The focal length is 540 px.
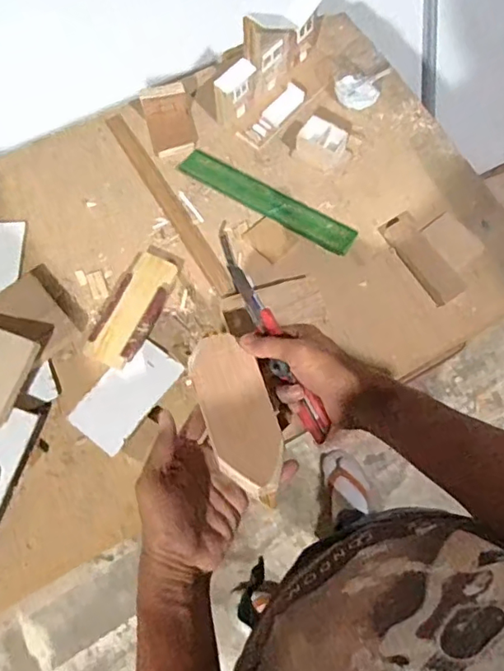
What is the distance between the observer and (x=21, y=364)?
610mm

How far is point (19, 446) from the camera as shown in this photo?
608 millimetres

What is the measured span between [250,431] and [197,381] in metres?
0.067

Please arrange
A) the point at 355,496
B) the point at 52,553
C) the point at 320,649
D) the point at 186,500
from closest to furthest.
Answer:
the point at 320,649
the point at 186,500
the point at 52,553
the point at 355,496

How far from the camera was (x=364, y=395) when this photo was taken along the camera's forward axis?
454 mm

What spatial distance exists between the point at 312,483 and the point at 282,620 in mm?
1034

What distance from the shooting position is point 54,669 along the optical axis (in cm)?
125.1

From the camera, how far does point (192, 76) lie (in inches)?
31.49

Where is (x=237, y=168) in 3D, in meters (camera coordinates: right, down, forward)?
(-0.020, -0.235, 0.758)

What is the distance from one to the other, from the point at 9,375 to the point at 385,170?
554 millimetres

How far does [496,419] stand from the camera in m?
1.504

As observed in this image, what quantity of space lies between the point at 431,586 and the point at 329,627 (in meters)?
0.069

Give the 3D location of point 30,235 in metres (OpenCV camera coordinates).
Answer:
(-0.287, -0.130, 0.707)

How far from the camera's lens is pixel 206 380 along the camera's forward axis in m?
0.500

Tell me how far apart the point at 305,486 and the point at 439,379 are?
0.480m

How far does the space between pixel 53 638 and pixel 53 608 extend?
0.205ft

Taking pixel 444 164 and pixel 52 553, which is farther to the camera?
pixel 444 164

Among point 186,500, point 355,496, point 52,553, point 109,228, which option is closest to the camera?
point 186,500

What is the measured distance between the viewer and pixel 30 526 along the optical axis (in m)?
0.601

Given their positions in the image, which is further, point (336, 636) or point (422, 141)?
point (422, 141)

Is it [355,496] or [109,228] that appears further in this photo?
[355,496]

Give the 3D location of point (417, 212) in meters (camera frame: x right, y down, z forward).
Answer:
(0.227, -0.169, 0.741)

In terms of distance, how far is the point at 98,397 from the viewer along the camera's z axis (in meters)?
0.640
